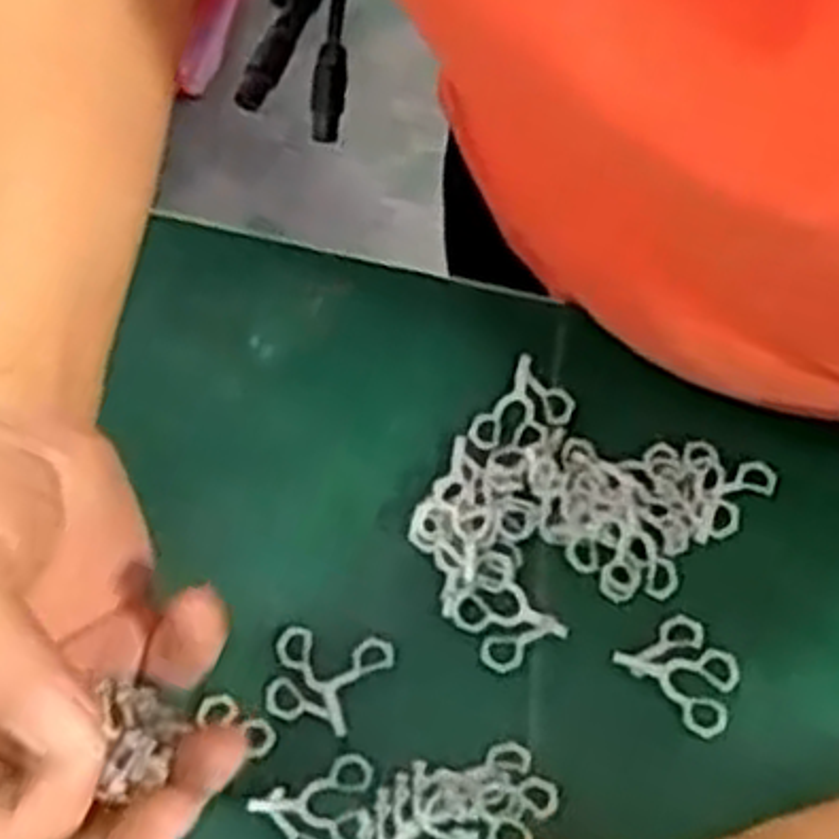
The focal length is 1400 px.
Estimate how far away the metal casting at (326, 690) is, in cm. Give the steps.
Opposite edges: (273, 641), (394, 665)
Physical size ≈ 3.7 cm
Size in pixels = √((394 − 273)² + (665 − 641)²) = 123 px
Depth = focal length × physical size / size in pixels = 1400 × 3.7 / 123 = 42.1 cm
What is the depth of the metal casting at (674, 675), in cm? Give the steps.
Opposite edges: (615, 650), (714, 740)
Physical size ≈ 4.0 cm
Size in pixels = √((714 − 615)² + (740 − 650)²) = 134 px
Depth = focal length × physical size / size in pixels = 1400 × 4.0 / 134 = 41.8 cm
